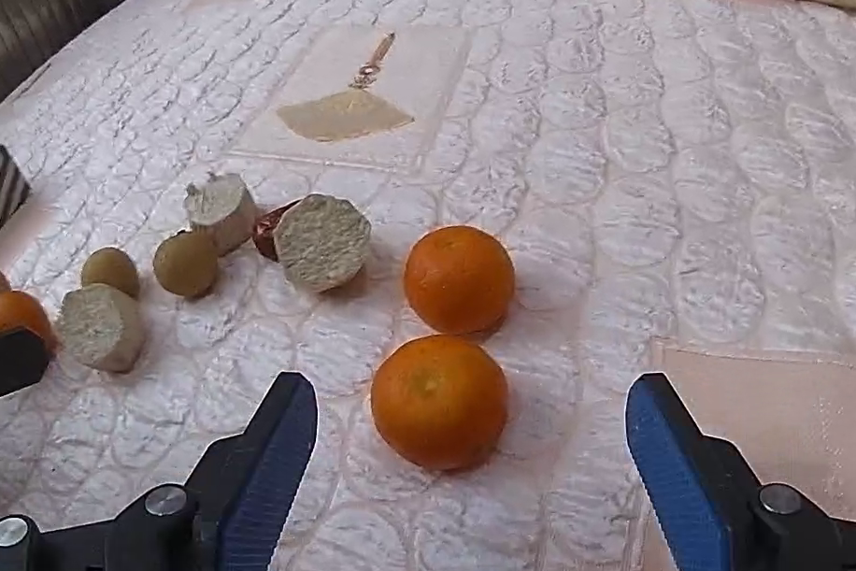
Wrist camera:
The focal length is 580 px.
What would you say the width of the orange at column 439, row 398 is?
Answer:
0.033 meters
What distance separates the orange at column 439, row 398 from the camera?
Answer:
0.128 meters
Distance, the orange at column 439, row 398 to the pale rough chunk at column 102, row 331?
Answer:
0.125 meters
